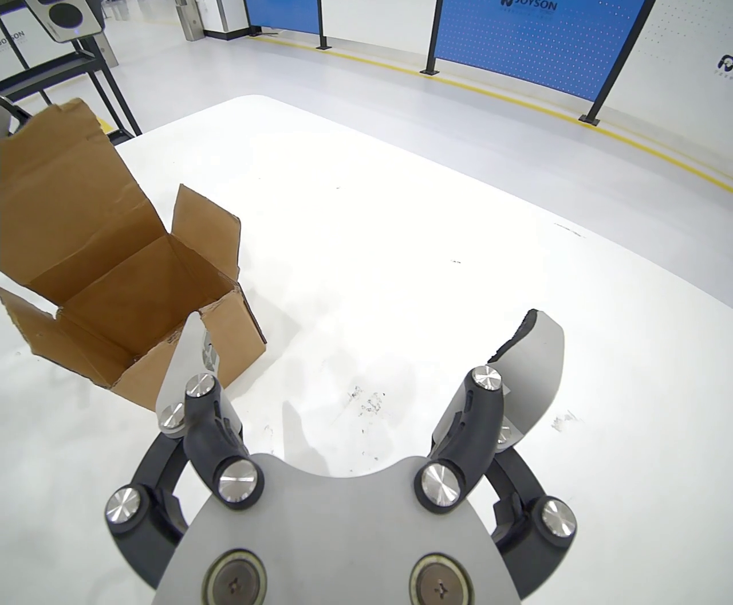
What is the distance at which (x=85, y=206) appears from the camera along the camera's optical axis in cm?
15.5

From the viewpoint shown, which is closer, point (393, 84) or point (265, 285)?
point (265, 285)

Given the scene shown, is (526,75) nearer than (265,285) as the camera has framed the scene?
No

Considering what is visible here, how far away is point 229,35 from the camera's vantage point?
10.489ft

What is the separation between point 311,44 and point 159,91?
1.78 meters

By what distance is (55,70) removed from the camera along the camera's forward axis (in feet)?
2.77

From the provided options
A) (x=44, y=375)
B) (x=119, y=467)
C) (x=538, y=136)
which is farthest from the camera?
(x=538, y=136)

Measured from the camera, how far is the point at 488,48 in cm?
192.8

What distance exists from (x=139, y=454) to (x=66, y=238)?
0.15 m

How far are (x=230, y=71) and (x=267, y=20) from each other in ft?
4.32

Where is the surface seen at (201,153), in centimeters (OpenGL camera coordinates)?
(-22.6, 23.2, -41.9)

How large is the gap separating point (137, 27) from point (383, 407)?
551.3 cm

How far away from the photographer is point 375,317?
0.25 meters

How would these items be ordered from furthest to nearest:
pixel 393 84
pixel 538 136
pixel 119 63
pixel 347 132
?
pixel 119 63 > pixel 393 84 > pixel 538 136 > pixel 347 132

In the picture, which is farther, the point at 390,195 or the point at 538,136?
the point at 538,136

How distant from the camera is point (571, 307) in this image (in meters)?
0.24

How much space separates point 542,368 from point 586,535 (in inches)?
6.82

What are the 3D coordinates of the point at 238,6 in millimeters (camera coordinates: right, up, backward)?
(-1313, 3616, -3072)

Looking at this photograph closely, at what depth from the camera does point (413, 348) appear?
228 millimetres

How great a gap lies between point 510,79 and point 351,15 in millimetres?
1672

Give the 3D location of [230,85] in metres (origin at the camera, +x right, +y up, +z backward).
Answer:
(-1.025, 1.909, -2.325)

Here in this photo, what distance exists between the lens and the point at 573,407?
0.643ft

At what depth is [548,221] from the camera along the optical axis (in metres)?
0.31
